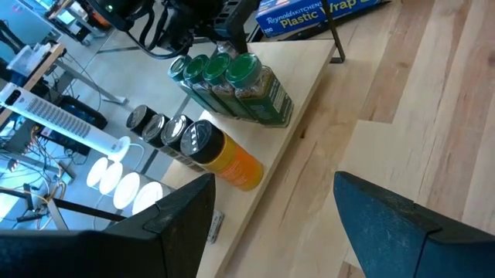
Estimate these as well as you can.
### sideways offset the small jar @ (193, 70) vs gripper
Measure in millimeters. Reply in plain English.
The TCP must translate sideways to align with the small jar @ (193, 70), by 88 millimeters to the left.

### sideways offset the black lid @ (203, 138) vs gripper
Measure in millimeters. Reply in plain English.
The TCP must translate sideways to align with the black lid @ (203, 138), by 57 millimeters to the left.

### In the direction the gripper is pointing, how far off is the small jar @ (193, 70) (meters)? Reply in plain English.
In the gripper's forward direction, the gap from the tips to the small jar @ (193, 70) measures 0.262 meters.

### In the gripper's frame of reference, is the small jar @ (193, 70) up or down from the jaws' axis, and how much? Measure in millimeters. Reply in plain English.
The TCP, moving up or down in the end effector's frame to center on the small jar @ (193, 70), needs to go 29 millimeters up.

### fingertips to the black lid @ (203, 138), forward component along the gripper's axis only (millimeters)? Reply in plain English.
The remaining forward travel before the fingers are even with the black lid @ (203, 138) is 147 millimeters.

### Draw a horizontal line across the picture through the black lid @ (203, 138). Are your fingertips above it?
No.

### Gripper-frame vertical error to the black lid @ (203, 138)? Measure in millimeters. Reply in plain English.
The gripper's vertical error to the black lid @ (203, 138), expressed in its own frame, is 31 millimeters down.

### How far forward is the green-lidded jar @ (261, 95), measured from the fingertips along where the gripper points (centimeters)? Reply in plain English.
The along-axis distance from the fingertips to the green-lidded jar @ (261, 95) works out to 20.3 centimeters.

